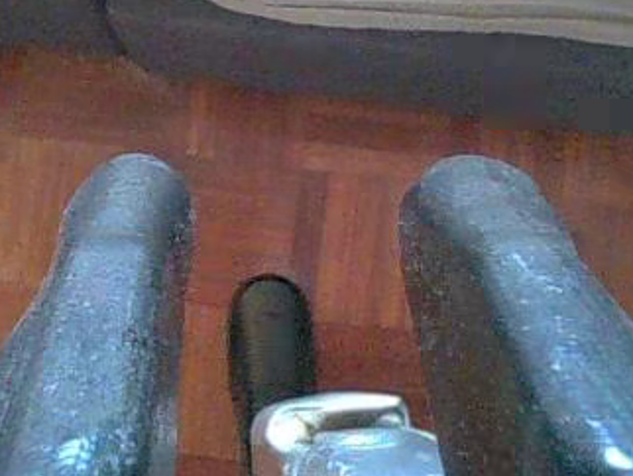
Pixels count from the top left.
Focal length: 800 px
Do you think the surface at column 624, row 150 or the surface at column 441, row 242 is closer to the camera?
surface at column 441, row 242
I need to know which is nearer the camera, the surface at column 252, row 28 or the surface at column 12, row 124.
surface at column 252, row 28
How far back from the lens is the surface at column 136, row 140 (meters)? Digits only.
0.668
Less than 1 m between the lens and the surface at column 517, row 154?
yes
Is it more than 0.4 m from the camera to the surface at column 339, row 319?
yes
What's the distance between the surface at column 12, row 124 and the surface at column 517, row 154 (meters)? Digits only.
0.451
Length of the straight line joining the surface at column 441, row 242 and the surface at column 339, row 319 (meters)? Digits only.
0.616
